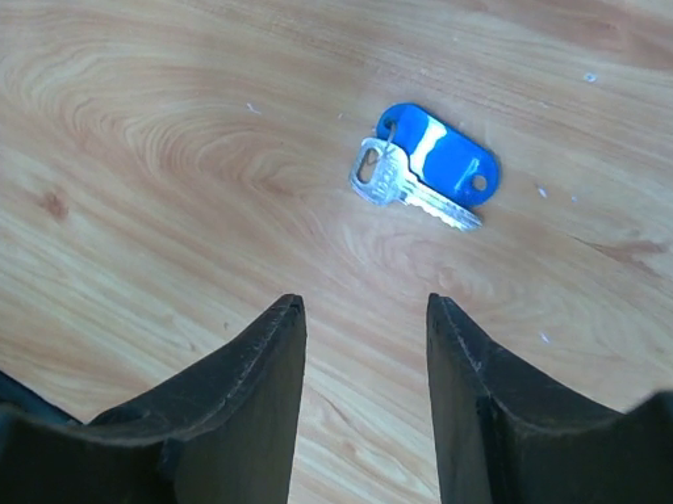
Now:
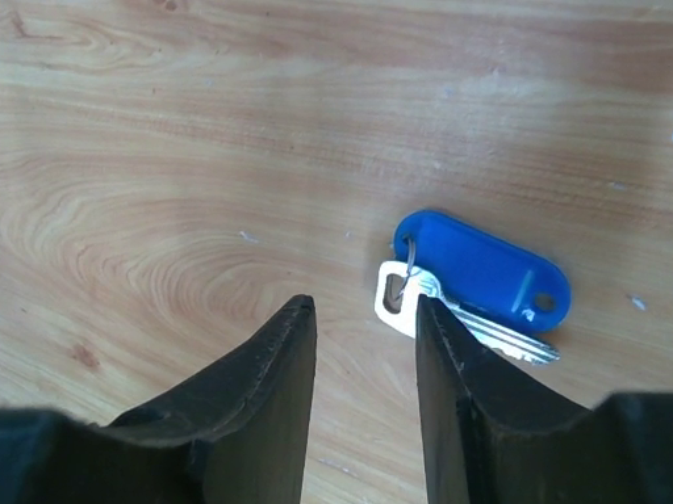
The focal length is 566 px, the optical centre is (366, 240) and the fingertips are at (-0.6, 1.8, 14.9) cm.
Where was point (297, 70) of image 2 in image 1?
out of view
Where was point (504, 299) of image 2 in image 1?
[451, 179]
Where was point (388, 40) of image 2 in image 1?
out of view
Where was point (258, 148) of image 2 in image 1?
[282, 36]
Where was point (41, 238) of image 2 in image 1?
[41, 86]
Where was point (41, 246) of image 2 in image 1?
[39, 93]
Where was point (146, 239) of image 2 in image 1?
[154, 100]
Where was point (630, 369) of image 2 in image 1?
[527, 241]
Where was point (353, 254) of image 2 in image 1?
[340, 133]
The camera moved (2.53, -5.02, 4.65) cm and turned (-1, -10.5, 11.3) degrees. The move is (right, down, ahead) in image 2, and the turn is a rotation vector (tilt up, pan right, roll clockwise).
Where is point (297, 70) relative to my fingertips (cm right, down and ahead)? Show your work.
In image 1: out of view, so can't triangulate
Depth ≈ 15.6 cm
Right of the camera = (x - centre x) × depth / focal length = (297 - 366) × 15.6 / 566 = -1.9 cm
Down from the camera = (y - centre y) × depth / focal length = (70 - 240) × 15.6 / 566 = -4.7 cm
From the fingertips = (right, down, depth) - fingertips = (-1.9, -4.7, 15.6) - (-0.6, 1.8, 14.9) = (-1.3, -6.5, 0.7) cm
Between the fingers? no
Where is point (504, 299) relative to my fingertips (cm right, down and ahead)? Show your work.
In image 1: (451, 179)
Lens distortion: small
Corrected for the turn = (451, 179) rotated by (1, 10.5, -11.3) degrees = (545, 139)
Shift in y = 139 - 299 = -160 px
Pixels from centre = 139 - 240 = -101 px
Depth = (focal length × move down - pixels from centre × move ahead) / shift = (566 × (-5.02) - (-101) × 4.65) / (-160) = (-2841.32 - (-469.65)) / (-160) = -2371.67 / (-160) = 14.8 cm
Right of the camera = (x - centre x) × depth / focal length = (504 - 366) × 14.8 / 566 = 3.6 cm
Down from the camera = (y - centre y) × depth / focal length = (299 - 240) × 14.8 / 566 = 1.5 cm
From the fingertips = (right, down, depth) - fingertips = (3.6, 1.5, 14.8) - (-0.6, 1.8, 14.9) = (4.2, -0.3, -0.1) cm
Between the fingers? maybe
